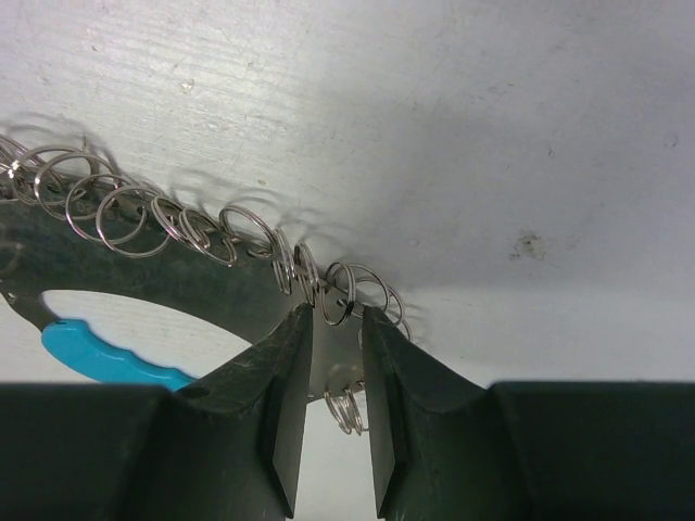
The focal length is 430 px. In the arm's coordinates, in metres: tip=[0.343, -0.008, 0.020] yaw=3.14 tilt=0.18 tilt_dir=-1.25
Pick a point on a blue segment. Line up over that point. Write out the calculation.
Blue segment: pixel (68, 341)
Where the gripper would land: (339, 286)
Offset right in the image: about -0.123 m
Offset up in the image: about -0.042 m
Image right, in the arm's axes = (cos(yaw), sin(yaw)) = (cos(3.14), sin(3.14)) = (-1.000, 0.002)
Image up, in the arm's axes = (-sin(yaw), cos(yaw)) = (-0.002, -1.000)
Move = offset right * image right + offset up * image up = -0.123 * (-1.000, 0.002) + (-0.042) * (-0.002, -1.000) = (0.123, 0.042) m
Goal = tip + move = (0.343, -0.008) + (0.123, 0.042) = (0.466, 0.034) m
Length of the move = sqrt(0.123^2 + 0.042^2) = 0.130 m
Lined up before moving (within 0.02 m)? 0.130 >= 0.02, so no
